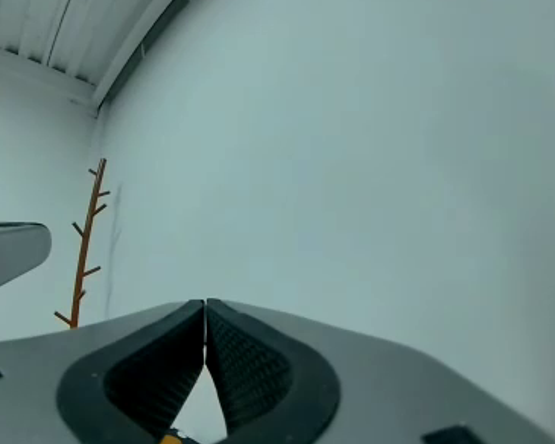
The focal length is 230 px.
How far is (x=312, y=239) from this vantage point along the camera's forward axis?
46.6 centimetres

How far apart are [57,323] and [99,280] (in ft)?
2.212

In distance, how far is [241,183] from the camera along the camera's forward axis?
1.944 feet

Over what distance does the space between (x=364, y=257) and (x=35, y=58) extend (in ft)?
9.367

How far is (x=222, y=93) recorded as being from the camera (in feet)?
2.269

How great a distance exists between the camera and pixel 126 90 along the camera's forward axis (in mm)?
1436

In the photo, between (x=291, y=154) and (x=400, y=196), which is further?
(x=291, y=154)

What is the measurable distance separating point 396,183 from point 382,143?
0.253 feet

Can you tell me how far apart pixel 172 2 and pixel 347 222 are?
1.783 metres

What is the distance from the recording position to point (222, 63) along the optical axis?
71.6 cm

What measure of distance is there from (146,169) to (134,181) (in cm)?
13.2

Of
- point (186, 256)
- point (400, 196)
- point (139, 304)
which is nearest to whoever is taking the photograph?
point (400, 196)

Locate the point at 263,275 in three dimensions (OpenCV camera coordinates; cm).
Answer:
(-2.7, 11.8, 51.2)

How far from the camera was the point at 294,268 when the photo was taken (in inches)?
18.79

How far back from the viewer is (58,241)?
123.5 centimetres

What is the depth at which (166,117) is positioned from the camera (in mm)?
897

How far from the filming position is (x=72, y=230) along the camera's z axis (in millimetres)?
1345

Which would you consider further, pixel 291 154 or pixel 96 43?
pixel 96 43

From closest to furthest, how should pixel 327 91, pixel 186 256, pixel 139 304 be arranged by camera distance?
1. pixel 327 91
2. pixel 186 256
3. pixel 139 304

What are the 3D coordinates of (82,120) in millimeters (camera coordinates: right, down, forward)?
(-1816, -952, 1533)

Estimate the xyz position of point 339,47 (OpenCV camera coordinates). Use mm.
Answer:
(173, -396, 471)

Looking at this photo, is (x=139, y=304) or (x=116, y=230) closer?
(x=139, y=304)

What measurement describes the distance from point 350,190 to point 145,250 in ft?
2.532
